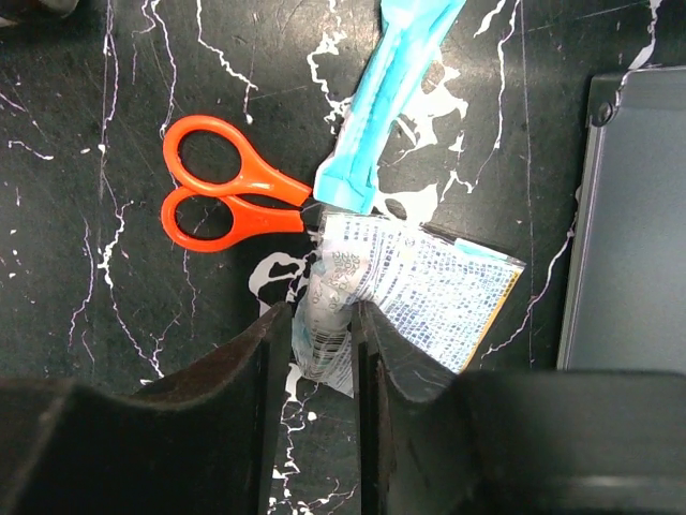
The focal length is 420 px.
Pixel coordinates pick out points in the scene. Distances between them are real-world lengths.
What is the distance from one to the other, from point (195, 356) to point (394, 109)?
0.381 feet

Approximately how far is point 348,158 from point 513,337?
3.83 inches

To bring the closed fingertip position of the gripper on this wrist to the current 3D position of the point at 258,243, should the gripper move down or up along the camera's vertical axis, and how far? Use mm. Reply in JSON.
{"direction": "up", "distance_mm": 23}

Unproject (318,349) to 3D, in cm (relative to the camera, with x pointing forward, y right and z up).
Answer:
(15.2, -0.9, -3.1)

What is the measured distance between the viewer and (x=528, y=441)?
3.0 cm

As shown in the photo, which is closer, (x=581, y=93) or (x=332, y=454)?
(x=581, y=93)

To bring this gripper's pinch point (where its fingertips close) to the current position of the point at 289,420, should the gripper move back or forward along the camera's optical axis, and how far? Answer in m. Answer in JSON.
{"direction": "forward", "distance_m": 0.028}

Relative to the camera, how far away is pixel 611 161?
126 mm

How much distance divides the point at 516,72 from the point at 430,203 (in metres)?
0.048

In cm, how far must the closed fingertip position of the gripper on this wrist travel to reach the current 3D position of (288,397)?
4.8

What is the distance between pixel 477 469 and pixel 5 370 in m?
0.192

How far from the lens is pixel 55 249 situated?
0.144 meters

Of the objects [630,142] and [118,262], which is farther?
[118,262]

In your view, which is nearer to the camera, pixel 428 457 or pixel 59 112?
pixel 428 457

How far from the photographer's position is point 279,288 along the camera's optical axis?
0.505ft

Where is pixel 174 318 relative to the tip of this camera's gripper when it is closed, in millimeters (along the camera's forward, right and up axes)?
(7, -55, -4)

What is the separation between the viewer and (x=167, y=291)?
0.499 ft

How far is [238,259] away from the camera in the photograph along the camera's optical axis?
0.149m

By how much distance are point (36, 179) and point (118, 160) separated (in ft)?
0.091

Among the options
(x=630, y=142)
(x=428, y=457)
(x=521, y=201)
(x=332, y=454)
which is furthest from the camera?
(x=332, y=454)

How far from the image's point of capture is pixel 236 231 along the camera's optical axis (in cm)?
14.3

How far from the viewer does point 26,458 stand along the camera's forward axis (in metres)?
0.029

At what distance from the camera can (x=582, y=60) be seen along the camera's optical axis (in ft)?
0.423

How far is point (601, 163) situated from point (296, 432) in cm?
15.3

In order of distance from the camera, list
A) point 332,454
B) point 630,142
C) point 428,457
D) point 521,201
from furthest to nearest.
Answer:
point 332,454
point 521,201
point 630,142
point 428,457

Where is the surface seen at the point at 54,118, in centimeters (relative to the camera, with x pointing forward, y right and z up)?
(12.8, -8.9, 4.4)

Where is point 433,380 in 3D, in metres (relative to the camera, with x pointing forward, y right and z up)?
(0.077, 0.016, -0.022)
